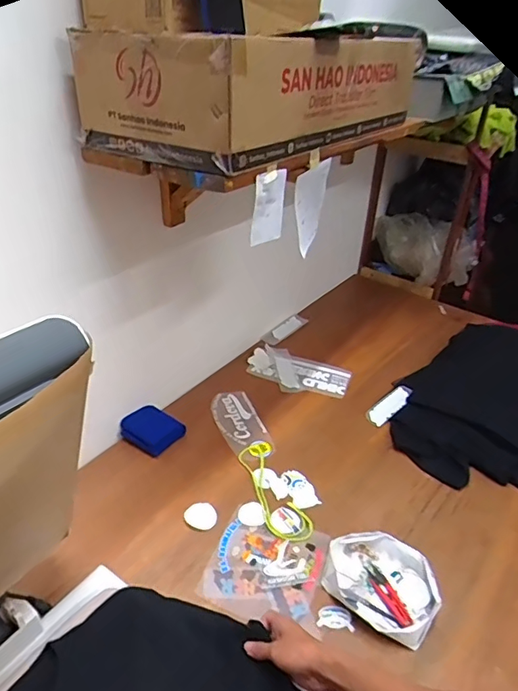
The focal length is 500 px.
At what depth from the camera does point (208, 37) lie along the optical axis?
22.36 inches

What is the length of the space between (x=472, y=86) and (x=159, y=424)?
1.034 m

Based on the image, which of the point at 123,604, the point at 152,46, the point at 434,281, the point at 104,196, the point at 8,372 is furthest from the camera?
the point at 434,281

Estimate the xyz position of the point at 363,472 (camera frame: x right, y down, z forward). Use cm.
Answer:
(24.5, 29.8, 116.6)

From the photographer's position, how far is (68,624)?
699 millimetres

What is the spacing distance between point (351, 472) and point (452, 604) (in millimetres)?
362

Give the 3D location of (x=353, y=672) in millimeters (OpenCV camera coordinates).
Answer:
(109, 377, 571)

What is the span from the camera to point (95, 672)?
639mm

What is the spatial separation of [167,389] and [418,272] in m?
1.007

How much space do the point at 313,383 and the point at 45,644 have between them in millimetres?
861

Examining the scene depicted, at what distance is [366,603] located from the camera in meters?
0.852

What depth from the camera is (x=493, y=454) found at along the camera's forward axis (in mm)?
1146

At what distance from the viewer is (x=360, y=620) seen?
0.815m

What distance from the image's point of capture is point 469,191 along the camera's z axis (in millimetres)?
1572

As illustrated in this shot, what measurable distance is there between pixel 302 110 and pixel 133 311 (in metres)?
0.653

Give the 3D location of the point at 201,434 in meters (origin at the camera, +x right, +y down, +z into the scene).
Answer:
(-0.135, 0.208, 1.164)

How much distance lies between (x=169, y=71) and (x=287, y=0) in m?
0.287

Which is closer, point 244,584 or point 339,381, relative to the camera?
point 244,584

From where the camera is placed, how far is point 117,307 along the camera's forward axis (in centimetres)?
118.4

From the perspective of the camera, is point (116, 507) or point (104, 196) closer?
point (116, 507)

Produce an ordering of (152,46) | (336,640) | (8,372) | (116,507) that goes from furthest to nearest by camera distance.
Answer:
(116,507)
(336,640)
(152,46)
(8,372)

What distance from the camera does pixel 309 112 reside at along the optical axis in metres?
0.742

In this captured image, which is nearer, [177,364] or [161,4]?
[161,4]
